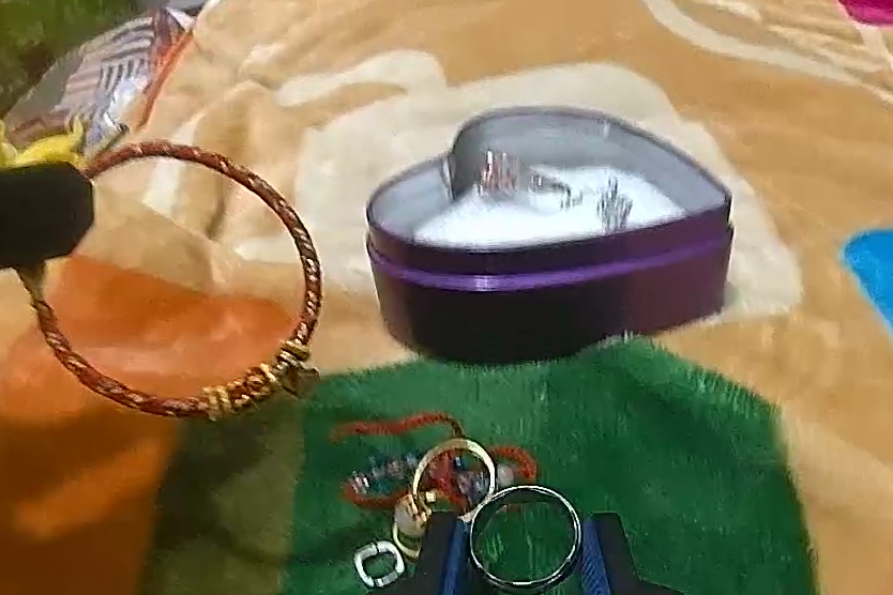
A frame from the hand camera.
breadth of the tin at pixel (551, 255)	9.8 cm
